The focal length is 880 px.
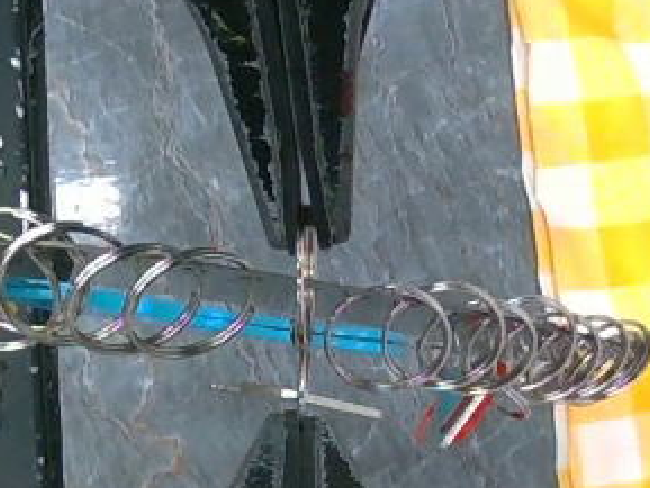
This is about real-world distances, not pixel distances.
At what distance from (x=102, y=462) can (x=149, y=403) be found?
0.027 meters

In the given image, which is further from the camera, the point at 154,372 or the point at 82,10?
the point at 82,10

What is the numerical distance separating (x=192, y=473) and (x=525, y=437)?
0.128 metres

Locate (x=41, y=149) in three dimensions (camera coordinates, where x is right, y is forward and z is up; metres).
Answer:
(-0.105, 0.328, 0.035)

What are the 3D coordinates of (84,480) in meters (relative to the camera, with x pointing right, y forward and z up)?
(-0.086, 0.306, -0.084)

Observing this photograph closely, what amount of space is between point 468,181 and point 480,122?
2.5 cm

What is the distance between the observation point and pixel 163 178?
0.333 metres

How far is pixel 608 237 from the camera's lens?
1.159ft

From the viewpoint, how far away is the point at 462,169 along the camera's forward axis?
355 mm

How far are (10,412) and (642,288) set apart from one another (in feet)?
0.805

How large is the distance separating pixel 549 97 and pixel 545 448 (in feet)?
0.458

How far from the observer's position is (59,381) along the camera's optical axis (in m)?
0.312

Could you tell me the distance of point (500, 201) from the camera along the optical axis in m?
0.355

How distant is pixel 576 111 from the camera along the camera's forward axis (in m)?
0.360

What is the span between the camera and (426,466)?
32.8cm

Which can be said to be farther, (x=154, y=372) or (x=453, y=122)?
(x=453, y=122)

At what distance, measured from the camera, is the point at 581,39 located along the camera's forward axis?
14.42 inches

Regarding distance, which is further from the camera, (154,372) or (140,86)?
(140,86)

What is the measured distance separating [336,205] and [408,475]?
219 millimetres

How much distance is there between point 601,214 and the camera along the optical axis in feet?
1.163

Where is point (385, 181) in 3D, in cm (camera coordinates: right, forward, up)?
(2.4, 34.8, 2.4)
